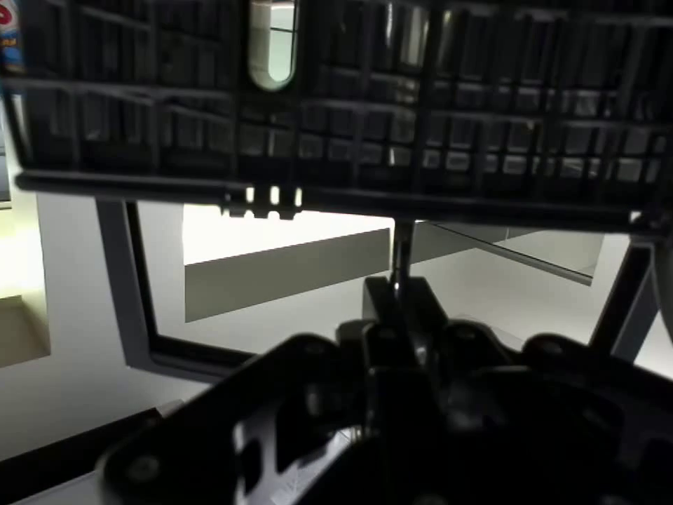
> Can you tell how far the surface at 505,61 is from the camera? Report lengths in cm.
It's roughly 12.2 cm from the lens.
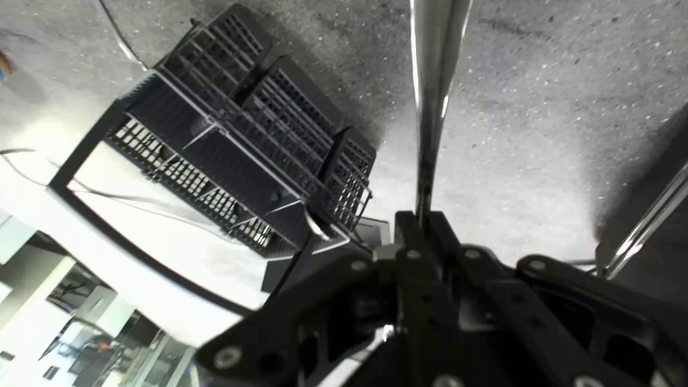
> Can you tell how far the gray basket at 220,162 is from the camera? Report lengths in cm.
It's roughly 37.6 cm from the lens.
